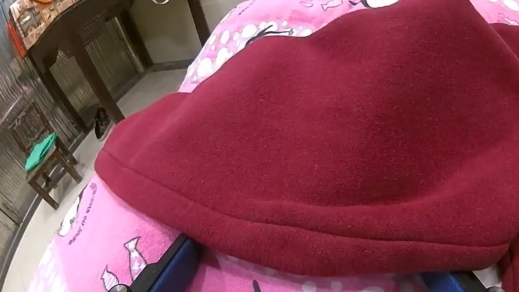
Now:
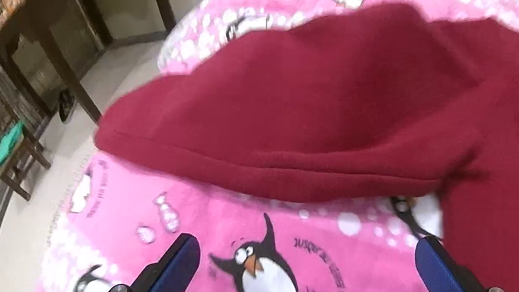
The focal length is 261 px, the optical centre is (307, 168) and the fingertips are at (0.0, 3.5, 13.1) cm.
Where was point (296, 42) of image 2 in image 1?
[314, 50]
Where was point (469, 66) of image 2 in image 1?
out of view
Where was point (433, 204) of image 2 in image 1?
[493, 277]
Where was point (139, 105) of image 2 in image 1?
[138, 126]
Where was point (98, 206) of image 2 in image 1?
[79, 234]
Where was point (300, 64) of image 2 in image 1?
[318, 78]
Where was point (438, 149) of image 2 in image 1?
[502, 198]
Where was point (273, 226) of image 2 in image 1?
out of view
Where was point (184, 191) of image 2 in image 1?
[159, 240]
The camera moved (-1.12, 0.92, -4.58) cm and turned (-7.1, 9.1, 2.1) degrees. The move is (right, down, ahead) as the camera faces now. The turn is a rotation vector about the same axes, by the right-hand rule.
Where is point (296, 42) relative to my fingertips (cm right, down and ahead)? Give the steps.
Same point in image 1: (314, 50)
Lens distortion: too large to triangulate
Depth by eye ≈ 16.5 cm
Right of the camera ≈ -0.7 cm
Down from the camera ≈ -8.7 cm
From the fingertips = (right, down, depth) - fingertips = (-0.7, -8.7, 16.5) - (0.0, 3.5, 13.1) = (-0.7, -12.2, 3.4) cm
Between the fingers? no
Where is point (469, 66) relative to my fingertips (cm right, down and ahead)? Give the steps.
Same point in image 1: out of view, so can't triangulate
Depth by eye ≈ 16.9 cm
Right of the camera ≈ 13.1 cm
Down from the camera ≈ -8.3 cm
From the fingertips = (right, down, depth) - fingertips = (13.1, -8.3, 16.9) - (0.0, 3.5, 13.1) = (13.1, -11.8, 3.8) cm
Between the fingers? no
